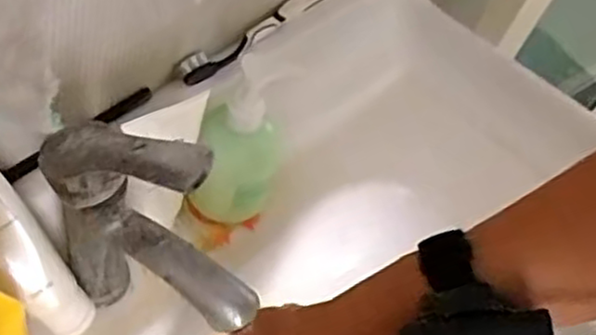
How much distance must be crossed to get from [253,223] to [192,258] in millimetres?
165

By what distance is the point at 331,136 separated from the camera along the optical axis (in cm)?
62.1

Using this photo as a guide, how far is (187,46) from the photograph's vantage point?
1.757 feet

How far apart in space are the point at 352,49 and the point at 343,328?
11.95 inches

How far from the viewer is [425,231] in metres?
0.632

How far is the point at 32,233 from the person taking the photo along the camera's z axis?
1.367 ft

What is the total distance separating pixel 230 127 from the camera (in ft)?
1.651

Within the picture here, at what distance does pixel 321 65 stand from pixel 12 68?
404 millimetres

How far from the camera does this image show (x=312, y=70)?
620 mm

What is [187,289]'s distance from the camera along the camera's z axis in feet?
1.271

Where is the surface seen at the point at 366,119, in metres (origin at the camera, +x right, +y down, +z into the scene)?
(0.058, -0.042, 0.646)

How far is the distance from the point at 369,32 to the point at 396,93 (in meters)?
0.060

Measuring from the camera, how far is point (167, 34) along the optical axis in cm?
50.7

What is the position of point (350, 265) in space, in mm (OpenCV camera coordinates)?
(43, 84, 615)

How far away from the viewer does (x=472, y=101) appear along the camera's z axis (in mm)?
676

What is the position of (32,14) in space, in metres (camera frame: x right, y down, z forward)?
(-0.092, -0.054, 0.233)

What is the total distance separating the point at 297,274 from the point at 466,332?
0.242 m
